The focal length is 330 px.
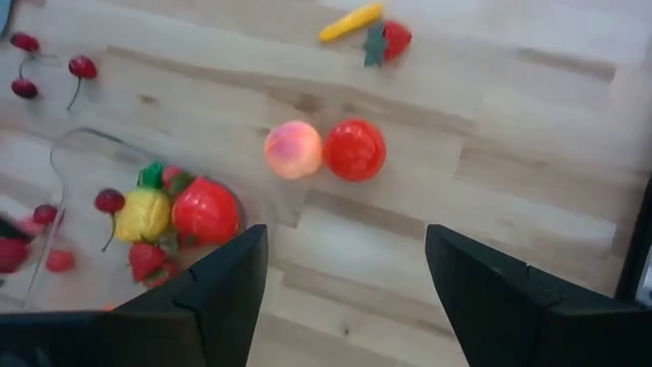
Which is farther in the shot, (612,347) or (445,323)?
(445,323)

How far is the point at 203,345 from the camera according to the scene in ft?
0.184

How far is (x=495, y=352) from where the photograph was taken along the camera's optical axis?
0.247 feet

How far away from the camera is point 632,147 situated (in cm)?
28.0

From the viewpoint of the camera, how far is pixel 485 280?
0.078 meters

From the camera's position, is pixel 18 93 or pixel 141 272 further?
pixel 18 93

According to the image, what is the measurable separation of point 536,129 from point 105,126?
43.8cm

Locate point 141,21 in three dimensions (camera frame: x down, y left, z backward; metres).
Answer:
(-0.178, 0.202, -0.364)

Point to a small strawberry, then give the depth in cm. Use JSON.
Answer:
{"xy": [391, 40], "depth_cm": 28.9}

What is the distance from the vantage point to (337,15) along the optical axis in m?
0.327

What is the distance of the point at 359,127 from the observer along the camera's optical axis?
0.285 meters

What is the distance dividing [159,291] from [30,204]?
1.450ft

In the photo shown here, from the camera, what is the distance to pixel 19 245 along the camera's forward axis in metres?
0.210

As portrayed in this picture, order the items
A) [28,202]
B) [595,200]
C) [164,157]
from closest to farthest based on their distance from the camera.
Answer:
1. [595,200]
2. [164,157]
3. [28,202]

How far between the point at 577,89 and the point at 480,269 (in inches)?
11.72

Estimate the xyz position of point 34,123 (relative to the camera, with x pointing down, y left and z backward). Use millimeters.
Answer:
(-69, 337, -383)

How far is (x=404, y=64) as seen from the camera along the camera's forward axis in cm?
31.5

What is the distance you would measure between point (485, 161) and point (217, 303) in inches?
11.56
